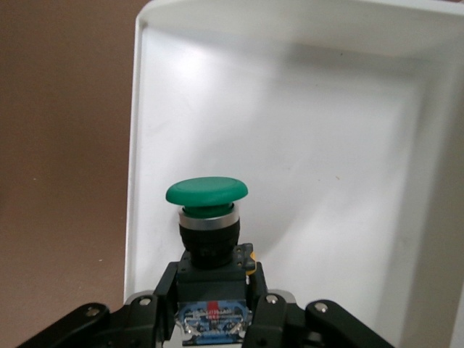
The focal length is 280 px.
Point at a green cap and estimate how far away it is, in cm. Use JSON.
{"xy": [205, 197], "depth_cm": 12.6}
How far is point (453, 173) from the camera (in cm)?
18.4
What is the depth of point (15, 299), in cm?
26.8
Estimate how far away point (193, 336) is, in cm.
13.5
